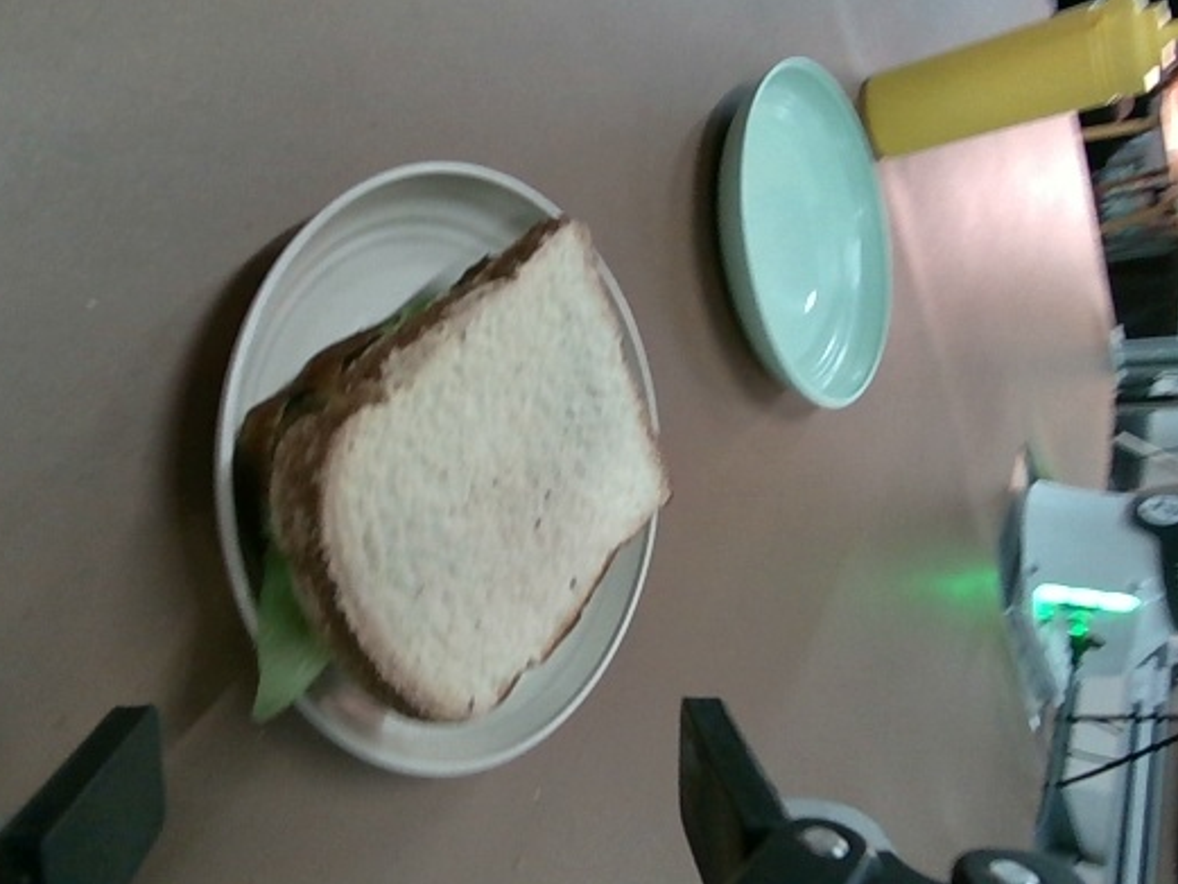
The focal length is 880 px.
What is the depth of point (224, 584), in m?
0.26
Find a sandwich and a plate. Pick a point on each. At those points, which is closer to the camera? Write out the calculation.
Sandwich: pixel (475, 494), depth ≈ 24.0 cm
Plate: pixel (344, 265), depth ≈ 28.7 cm
Comparison: 24.0 < 28.7
Answer: sandwich
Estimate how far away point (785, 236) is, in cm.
52.8
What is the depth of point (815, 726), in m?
0.52
